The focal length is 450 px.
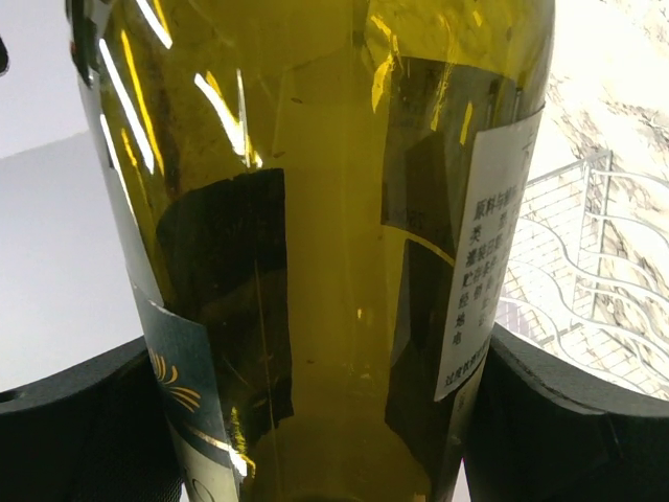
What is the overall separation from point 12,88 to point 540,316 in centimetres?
77.1

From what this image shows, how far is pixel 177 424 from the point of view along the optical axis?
81mm

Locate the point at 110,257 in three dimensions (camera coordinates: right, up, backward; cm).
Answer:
(-31.6, -1.0, -64.9)

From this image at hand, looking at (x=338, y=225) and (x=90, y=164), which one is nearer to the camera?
(x=338, y=225)

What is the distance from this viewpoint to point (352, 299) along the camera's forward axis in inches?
2.57

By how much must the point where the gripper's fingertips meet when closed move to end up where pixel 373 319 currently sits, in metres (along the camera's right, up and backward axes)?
(0.007, 0.010, 0.082)

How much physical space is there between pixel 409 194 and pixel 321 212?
0.040 ft

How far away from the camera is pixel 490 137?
62 millimetres

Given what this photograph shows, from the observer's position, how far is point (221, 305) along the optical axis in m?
0.07

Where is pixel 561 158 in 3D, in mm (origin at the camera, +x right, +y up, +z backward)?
(217, 88, -423)

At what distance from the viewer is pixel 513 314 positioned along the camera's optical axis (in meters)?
0.62

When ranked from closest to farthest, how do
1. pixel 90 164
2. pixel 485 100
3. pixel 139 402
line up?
pixel 485 100, pixel 139 402, pixel 90 164

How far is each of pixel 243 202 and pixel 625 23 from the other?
0.36m

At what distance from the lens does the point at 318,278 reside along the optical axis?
63 millimetres

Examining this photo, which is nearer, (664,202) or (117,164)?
(117,164)

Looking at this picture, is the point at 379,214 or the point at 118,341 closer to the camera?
the point at 379,214

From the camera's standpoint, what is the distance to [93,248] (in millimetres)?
655

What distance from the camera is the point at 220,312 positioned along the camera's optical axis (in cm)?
6.5

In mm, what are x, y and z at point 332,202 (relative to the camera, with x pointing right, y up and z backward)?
(0, 6, -60)

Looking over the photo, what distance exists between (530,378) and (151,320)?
69mm

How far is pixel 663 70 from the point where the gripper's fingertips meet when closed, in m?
0.30

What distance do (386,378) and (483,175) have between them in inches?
1.35

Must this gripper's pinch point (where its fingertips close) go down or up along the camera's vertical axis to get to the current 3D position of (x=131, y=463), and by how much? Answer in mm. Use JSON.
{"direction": "down", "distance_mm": 23}

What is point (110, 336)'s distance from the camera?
0.60 m

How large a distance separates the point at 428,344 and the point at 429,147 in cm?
3.1

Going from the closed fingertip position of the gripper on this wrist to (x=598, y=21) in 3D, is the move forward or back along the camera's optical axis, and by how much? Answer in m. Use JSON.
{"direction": "forward", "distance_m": 0.181}

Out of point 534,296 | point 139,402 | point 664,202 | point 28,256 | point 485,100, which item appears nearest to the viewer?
point 485,100
